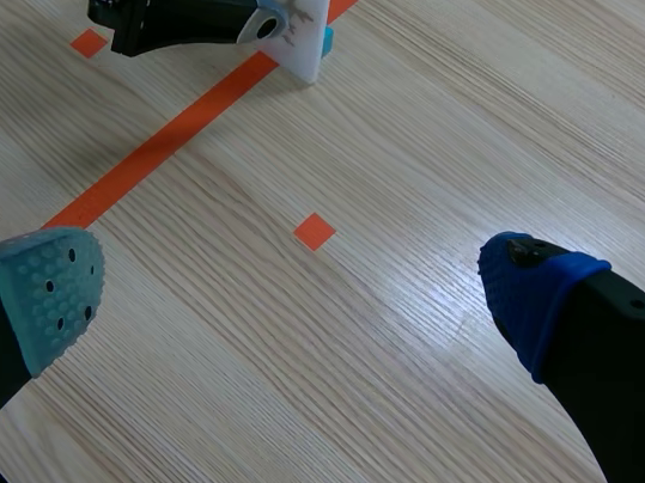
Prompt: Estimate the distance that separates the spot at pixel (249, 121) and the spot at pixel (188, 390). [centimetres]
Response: About 18.1 centimetres.

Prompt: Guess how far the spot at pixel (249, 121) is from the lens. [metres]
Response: About 0.329 metres.

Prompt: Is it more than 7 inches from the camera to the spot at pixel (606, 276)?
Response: No.

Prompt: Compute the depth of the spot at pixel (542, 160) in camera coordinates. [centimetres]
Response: About 33.7 centimetres.

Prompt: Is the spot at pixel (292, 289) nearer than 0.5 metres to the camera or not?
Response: Yes.

